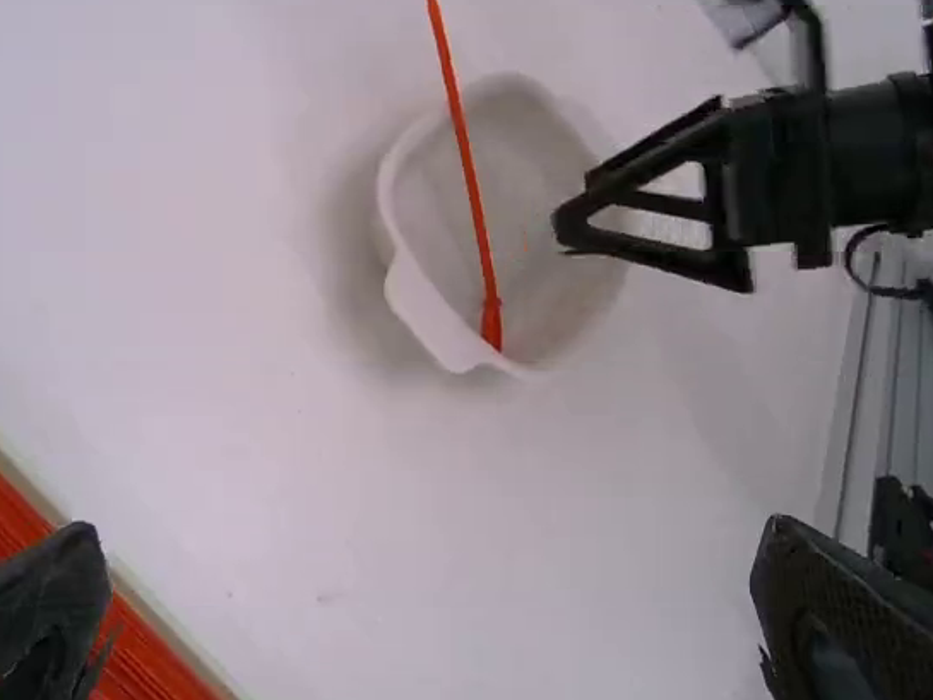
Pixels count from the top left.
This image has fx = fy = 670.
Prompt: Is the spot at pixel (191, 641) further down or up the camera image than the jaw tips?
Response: down

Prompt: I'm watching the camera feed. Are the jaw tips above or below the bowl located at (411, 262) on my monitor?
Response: below

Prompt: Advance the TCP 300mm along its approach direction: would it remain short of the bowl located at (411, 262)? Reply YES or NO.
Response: NO

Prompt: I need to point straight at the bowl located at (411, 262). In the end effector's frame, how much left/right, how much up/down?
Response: left: 8mm, then down: 40mm

